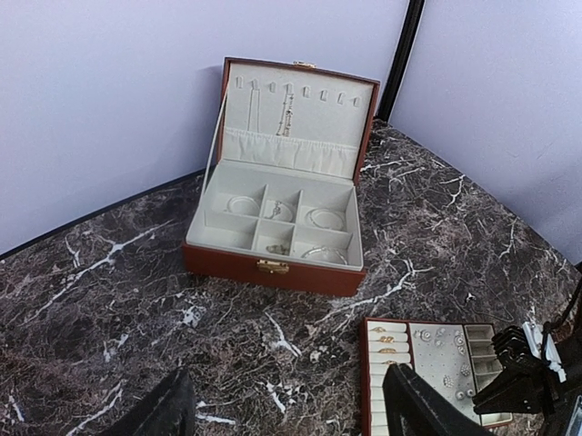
Would moving the gripper 3 inches in its pointing direction leave it still before the cream-lined tray at column 453, row 356? (yes/no) -> yes
Would moving the gripper 30 inches in its pointing direction leave it still before the brown box at column 275, row 222? (yes/no) -> no
Would you say the cream-lined tray at column 453, row 356 is left or right of the gripper? -> For the cream-lined tray at column 453, row 356, it's right.
